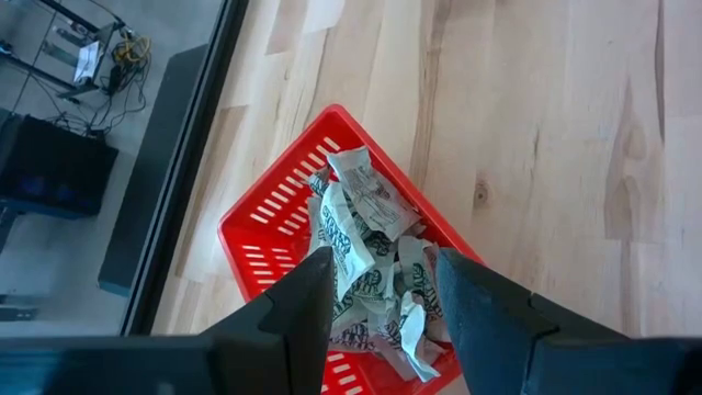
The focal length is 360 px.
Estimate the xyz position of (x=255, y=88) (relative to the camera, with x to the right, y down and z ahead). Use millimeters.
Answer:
(-97, -110, 346)

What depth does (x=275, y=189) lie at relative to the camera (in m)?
0.23

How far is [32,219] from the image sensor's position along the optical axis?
2.62 m

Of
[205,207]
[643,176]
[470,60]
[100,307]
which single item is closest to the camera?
[643,176]

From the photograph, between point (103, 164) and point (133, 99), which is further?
point (133, 99)

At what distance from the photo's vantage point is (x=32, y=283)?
2376 millimetres

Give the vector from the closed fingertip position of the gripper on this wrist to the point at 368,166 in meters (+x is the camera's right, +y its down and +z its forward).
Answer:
(-0.002, -0.038, 0.091)

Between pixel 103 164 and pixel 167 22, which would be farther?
pixel 167 22

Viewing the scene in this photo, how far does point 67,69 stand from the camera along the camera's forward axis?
269.8 cm

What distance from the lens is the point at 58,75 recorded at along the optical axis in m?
2.67

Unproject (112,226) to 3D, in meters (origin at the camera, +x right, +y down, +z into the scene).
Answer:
(-1.418, 0.152, 2.066)

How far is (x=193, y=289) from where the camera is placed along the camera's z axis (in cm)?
30.8

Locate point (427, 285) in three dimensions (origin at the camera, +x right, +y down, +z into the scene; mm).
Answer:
(37, 43, 180)

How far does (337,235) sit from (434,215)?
0.05 m

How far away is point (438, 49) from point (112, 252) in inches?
89.43

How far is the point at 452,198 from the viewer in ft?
0.71

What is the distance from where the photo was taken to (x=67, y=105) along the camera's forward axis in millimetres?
2674

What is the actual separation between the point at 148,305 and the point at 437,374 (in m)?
0.29

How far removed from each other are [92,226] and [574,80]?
2.65 m

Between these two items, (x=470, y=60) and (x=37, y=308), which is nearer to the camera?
(x=470, y=60)

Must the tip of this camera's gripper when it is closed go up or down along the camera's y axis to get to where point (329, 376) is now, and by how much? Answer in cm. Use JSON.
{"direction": "down", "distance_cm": 7.7}

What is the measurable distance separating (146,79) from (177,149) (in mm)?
2491

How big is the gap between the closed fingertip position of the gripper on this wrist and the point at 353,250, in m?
0.06

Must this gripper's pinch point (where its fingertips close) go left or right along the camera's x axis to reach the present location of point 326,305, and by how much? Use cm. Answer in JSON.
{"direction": "left", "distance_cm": 1.7}

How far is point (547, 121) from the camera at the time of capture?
0.656ft

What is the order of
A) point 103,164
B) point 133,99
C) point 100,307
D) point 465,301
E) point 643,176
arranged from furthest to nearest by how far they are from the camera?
point 133,99 → point 103,164 → point 100,307 → point 643,176 → point 465,301

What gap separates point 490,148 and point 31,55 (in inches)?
144.75
